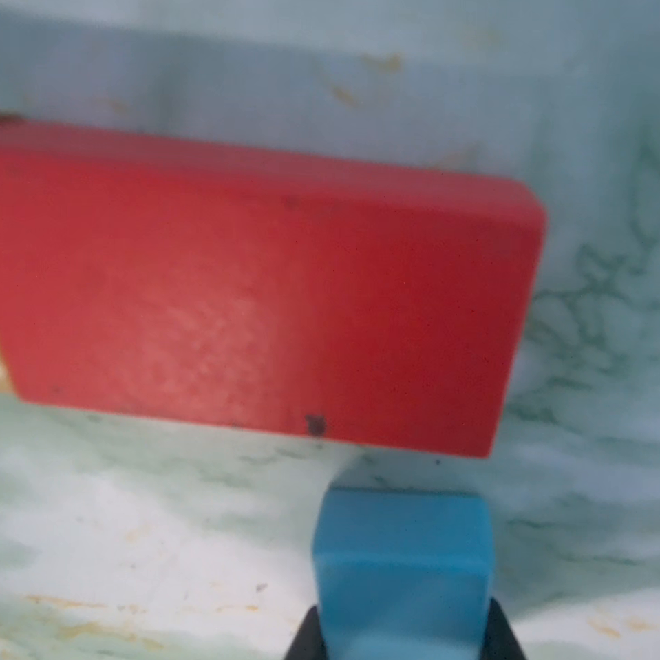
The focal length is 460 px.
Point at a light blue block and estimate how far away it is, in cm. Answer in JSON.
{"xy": [404, 550], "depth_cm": 7.2}
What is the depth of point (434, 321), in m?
0.051
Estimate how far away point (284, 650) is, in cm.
10.9
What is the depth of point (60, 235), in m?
0.048
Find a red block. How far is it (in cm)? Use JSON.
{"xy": [201, 283], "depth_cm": 5.0}
